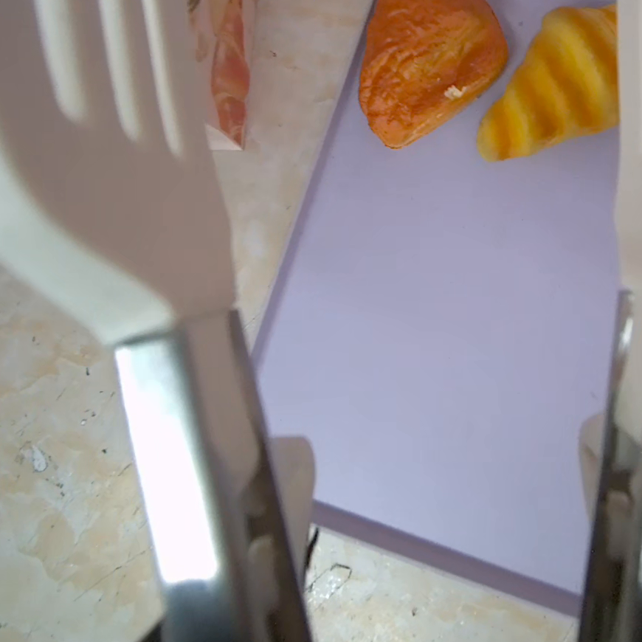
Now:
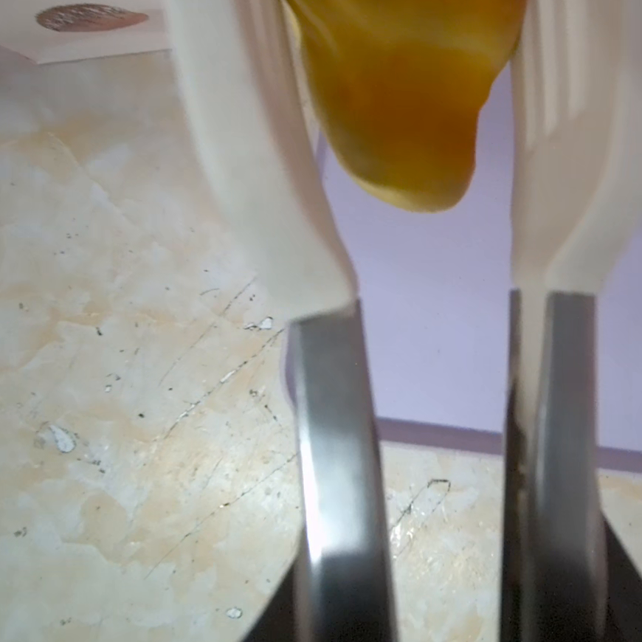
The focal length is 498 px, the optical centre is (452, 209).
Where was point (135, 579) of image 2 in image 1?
[66, 600]
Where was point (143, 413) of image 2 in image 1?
[106, 449]
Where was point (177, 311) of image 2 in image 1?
hidden
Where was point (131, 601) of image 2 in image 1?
[59, 619]
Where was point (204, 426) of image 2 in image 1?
hidden
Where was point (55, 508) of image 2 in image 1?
[18, 519]
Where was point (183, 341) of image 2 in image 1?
hidden
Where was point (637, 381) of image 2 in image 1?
[538, 507]
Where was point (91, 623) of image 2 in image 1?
[21, 633]
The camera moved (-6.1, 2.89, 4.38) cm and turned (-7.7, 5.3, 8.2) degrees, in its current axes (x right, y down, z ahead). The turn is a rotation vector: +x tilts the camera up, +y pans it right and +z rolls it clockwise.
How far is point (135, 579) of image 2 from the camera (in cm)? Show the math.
Match in image 1: (66, 600)
Lens distortion: small, but non-square pixels can throw off triangulation
Depth: about 26.2 cm
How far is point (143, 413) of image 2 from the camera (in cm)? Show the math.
Match in image 1: (106, 449)
Lens distortion: small, but non-square pixels can throw off triangulation
Depth: about 26.7 cm
